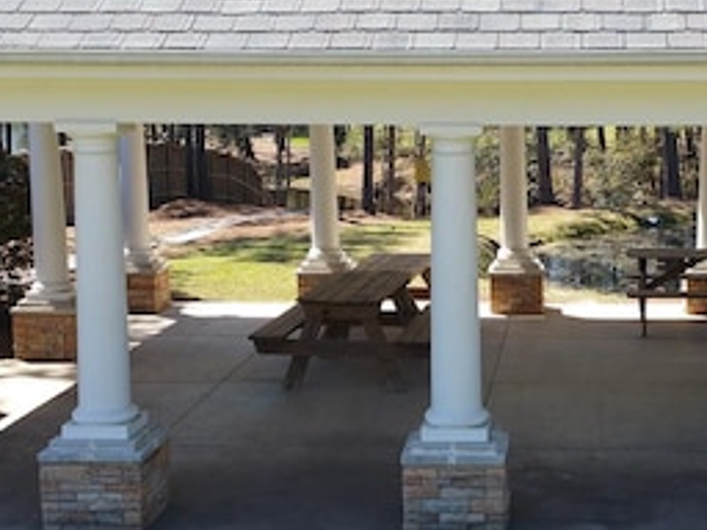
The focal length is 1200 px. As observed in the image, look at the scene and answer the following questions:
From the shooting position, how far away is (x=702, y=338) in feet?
42.8

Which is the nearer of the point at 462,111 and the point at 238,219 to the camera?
the point at 462,111

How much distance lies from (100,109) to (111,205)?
66cm

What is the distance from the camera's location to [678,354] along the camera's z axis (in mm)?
12323

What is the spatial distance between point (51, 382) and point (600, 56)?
23.6 feet

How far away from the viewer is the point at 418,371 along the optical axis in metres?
12.0

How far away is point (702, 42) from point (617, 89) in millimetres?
619

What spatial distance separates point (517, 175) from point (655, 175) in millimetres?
21838

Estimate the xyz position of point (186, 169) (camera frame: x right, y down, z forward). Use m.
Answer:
(-4.19, -2.44, 31.20)

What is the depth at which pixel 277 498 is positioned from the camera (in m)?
8.54

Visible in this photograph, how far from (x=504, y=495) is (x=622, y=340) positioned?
19.4ft

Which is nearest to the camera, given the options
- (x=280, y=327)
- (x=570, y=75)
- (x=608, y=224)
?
(x=570, y=75)

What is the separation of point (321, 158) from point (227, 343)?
3122 mm

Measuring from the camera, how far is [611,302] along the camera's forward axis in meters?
15.6

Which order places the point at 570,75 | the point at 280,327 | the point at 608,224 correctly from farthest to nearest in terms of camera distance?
the point at 608,224, the point at 280,327, the point at 570,75

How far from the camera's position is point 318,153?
1555 cm

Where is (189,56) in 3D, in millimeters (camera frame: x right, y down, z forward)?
(-949, -1222, 7159)

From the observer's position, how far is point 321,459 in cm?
935

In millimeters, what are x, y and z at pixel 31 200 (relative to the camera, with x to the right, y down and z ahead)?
(-3355, -691, 13133)

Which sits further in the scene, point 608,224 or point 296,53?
point 608,224

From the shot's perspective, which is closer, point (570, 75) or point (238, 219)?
point (570, 75)

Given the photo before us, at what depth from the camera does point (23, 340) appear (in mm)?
12925

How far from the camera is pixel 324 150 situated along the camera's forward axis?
51.0 ft
